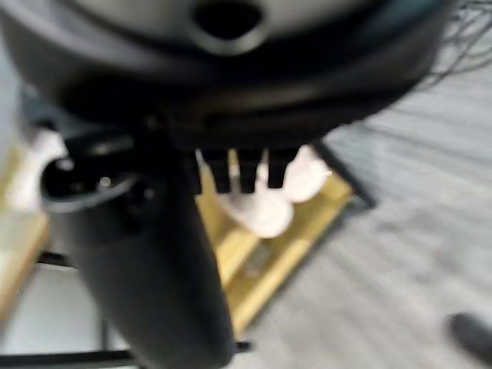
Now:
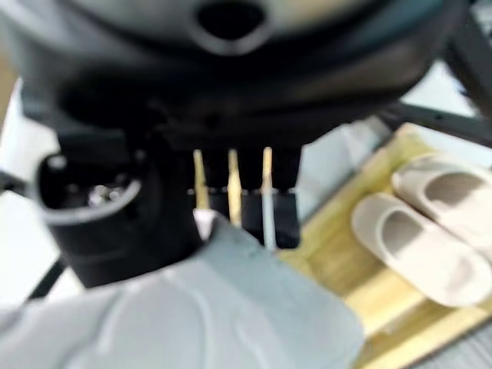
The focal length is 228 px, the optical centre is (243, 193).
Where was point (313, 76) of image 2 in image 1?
on the gripper
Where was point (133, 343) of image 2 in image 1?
out of view
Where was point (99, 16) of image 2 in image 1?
on the gripper
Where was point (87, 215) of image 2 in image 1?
moved
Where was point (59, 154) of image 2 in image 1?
on the gripper
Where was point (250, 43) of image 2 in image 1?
moved
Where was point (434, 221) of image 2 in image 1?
hidden
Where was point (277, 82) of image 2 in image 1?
on the gripper
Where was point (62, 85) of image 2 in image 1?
on the gripper
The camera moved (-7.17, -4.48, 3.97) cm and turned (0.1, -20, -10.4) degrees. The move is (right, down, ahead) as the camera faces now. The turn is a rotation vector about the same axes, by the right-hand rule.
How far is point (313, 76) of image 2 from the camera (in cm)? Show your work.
Match in image 1: it moves with the camera, so can't triangulate
Estimated depth: about 4.7 cm
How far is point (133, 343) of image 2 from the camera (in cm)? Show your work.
Match in image 1: out of view, so can't triangulate
Estimated depth: about 5.4 cm
